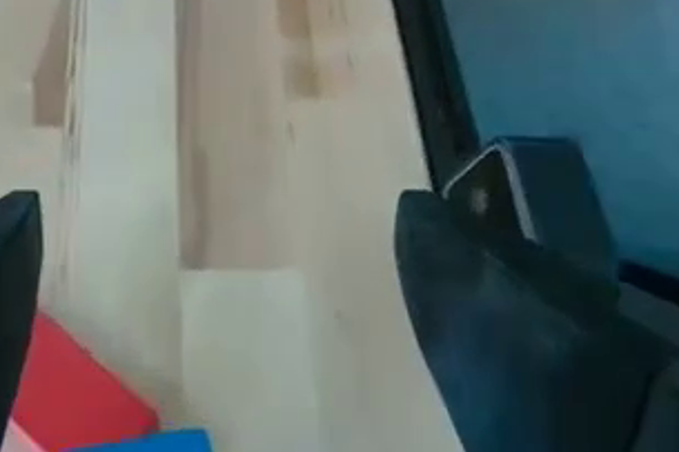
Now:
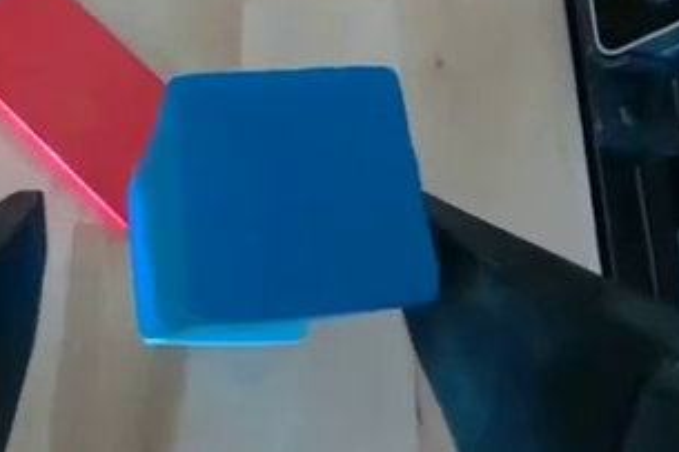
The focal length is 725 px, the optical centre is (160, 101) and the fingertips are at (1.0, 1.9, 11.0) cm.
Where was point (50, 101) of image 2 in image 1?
[27, 402]
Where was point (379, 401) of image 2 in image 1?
out of view
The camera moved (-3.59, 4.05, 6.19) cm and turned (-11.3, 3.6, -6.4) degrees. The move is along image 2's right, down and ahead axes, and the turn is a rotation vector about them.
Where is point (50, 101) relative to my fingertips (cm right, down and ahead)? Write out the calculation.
In image 1: (27, 402)
Lens distortion: small
Without the rotation = (27, 402) rotated by (11.3, -3.6, 6.4) degrees = (-35, 230)
Shift in y = 230 - 101 = 129 px
Pixels from centre = 230 - 101 = 129 px
Depth = (focal length * move down - pixels from centre * move ahead) / shift = (725 * 4.05 - 129 * 6.19) / 129 = (2936.25 - 798.51) / 129 = 2137.74 / 129 = 16.6 cm
Right of the camera = (x - centre x) * depth / focal length = (50 - 160) * 16.6 / 725 = -2.5 cm
Down from the camera = (y - centre y) * depth / focal length = (101 - 101) * 16.6 / 725 = 0.0 cm
From the fingertips = (right, down, depth) - fingertips = (-2.5, 0.0, 16.6) - (1.0, 1.9, 11.0) = (-3.5, -1.9, 5.6) cm
Would the fingertips close on that exact spot? no
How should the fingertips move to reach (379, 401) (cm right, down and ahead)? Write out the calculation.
In image 1: out of view, so can't triangulate
Estimated depth ~ 16.6 cm
Right of the camera = (x - centre x) * depth / focal length = (379 - 160) * 16.6 / 725 = 5.0 cm
Down from the camera = (y - centre y) * depth / focal length = (401 - 101) * 16.6 / 725 = 6.9 cm
From the fingertips = (right, down, depth) - fingertips = (5.0, 6.9, 16.6) - (1.0, 1.9, 11.0) = (4.0, 5.0, 5.6) cm
Would the fingertips close on that exact spot? no
